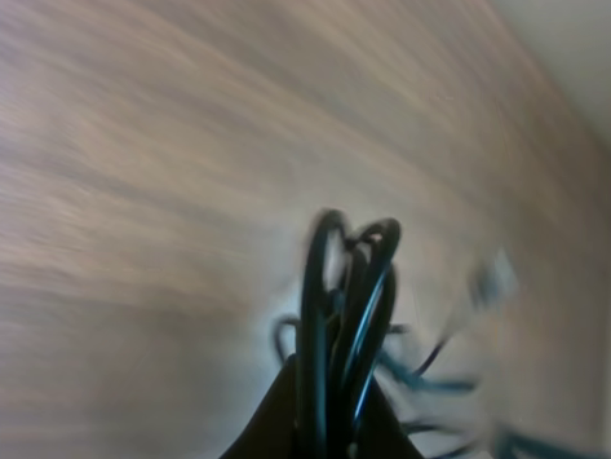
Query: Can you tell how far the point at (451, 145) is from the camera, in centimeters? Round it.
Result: 41cm
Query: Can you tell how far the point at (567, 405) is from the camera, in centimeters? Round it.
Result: 61cm
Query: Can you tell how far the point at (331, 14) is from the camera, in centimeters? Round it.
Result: 31cm
